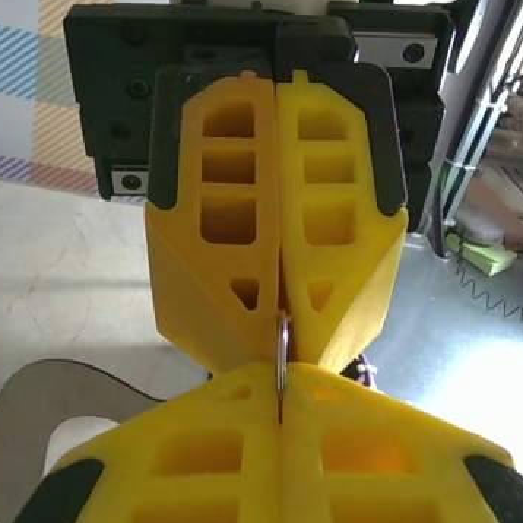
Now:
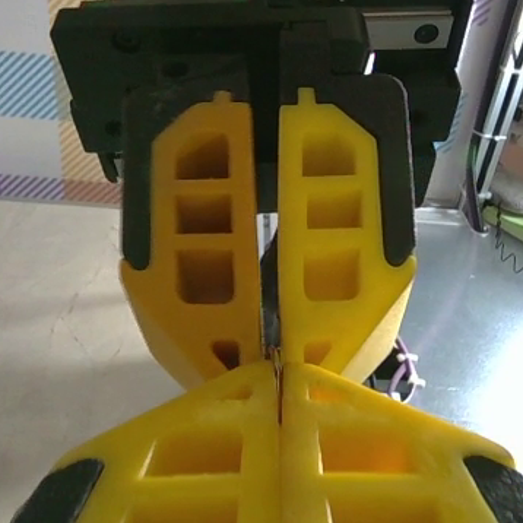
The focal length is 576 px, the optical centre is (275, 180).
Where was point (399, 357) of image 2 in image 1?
[360, 367]
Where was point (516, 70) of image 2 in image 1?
[491, 104]
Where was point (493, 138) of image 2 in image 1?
[463, 167]
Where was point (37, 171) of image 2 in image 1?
[5, 150]
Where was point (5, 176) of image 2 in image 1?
out of view
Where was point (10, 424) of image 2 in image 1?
out of view
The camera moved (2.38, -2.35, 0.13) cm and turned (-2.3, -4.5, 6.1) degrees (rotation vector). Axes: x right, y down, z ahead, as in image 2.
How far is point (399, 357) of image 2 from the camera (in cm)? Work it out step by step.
In image 1: (360, 367)
Lens distortion: small
Without the rotation = (360, 367) rotated by (2.3, 4.5, -6.1) degrees = (424, 332)
Parallax in x = 424 - 399 = 25 px
Pixels from centre = 424 - 275 = 149 px
Depth = (focal length × move right - pixels from centre × move ahead) / parallax = (576 × 2.38 - 149 × 0.13) / 25 = (1370.88 - 19.37) / 25 = 1351.51 / 25 = 54.1 cm
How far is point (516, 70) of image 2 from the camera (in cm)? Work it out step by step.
In image 1: (491, 104)
Lens distortion: small
Without the rotation = (491, 104) rotated by (2.3, 4.5, -6.1) degrees = (535, 51)
Parallax in x = 535 - 516 = 19 px
Pixels from centre = 535 - 275 = 260 px
Depth = (focal length × move right - pixels from centre × move ahead) / parallax = (576 × 2.38 - 260 × 0.13) / 19 = (1370.88 - 33.8) / 19 = 1337.08 / 19 = 70.4 cm
